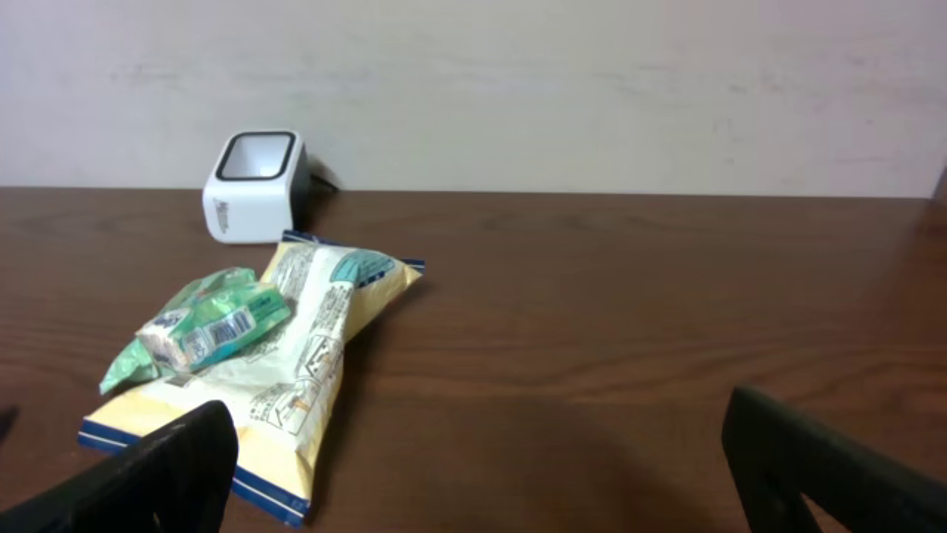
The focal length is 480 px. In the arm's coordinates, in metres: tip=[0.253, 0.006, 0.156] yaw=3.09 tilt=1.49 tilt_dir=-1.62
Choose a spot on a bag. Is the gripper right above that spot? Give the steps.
Bag: at (296, 369)
Where the gripper would land: below the picture
Gap right in the picture ≈ -0.101 m
Gap up in the picture ≈ 0.144 m
Picture right, in the arm's axes = (cos(yaw), sin(yaw)) = (cos(3.09), sin(3.09)) = (-0.999, 0.052)
Picture up, in the arm's axes = (-sin(yaw), cos(yaw)) = (-0.052, -0.999)
Move = gap right · picture right + gap up · picture up = -0.101 · (-0.999, 0.052) + 0.144 · (-0.052, -0.999) = (0.093, -0.149) m
New position = tip + move = (0.253, 0.006) + (0.093, -0.149) = (0.346, -0.143) m
Length of the move = √(0.093² + (-0.149)²) = 0.176 m
Lined up (within 0.02 m)? 0.176 ≥ 0.02, so no
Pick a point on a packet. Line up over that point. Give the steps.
Packet: at (207, 329)
Where the gripper would land: below the picture
Gap right in the picture ≈ -0.159 m
Gap up in the picture ≈ 0.165 m
Picture right, in the arm's axes = (cos(yaw), sin(yaw)) = (cos(3.09), sin(3.09)) = (-0.999, 0.052)
Picture up, in the arm's axes = (-sin(yaw), cos(yaw)) = (-0.052, -0.999)
Move = gap right · picture right + gap up · picture up = -0.159 · (-0.999, 0.052) + 0.165 · (-0.052, -0.999) = (0.150, -0.173) m
New position = tip + move = (0.253, 0.006) + (0.150, -0.173) = (0.403, -0.167) m
Length of the move = √(0.150² + (-0.173)²) = 0.229 m
Lined up to begin with (within 0.02 m)? 0.229 ≥ 0.02, so no
